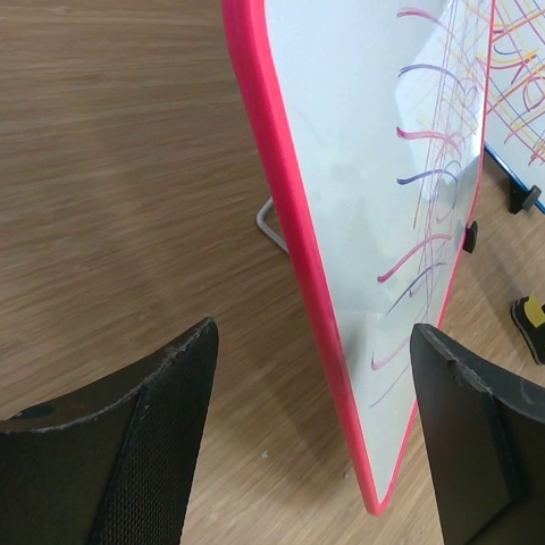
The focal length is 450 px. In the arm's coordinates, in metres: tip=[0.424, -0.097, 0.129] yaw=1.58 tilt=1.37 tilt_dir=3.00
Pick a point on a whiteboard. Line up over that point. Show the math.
Whiteboard: pixel (362, 91)
Going straight down, the gripper lands at: (316, 329)
Offset right in the image ≈ -0.019 m (measured parallel to the ground, though from here the point appears right of the landing spot)
Offset up in the image ≈ 0.054 m
Image right, in the arm's axes = (cos(yaw), sin(yaw)) = (cos(1.58), sin(1.58)) = (-0.009, 1.000)
Image up, in the arm's axes = (-sin(yaw), cos(yaw)) = (-1.000, -0.009)
Move = offset right · image right + offset up · image up = -0.019 · (-0.009, 1.000) + 0.054 · (-1.000, -0.009) = (-0.054, -0.019) m
Target = tip + move = (0.424, -0.097) + (-0.054, -0.019) = (0.370, -0.116) m
Length of the move = √((-0.054)² + (-0.019)²) = 0.057 m
Lined up to begin with (within 0.02 m)? 0.057 ≥ 0.02, so no
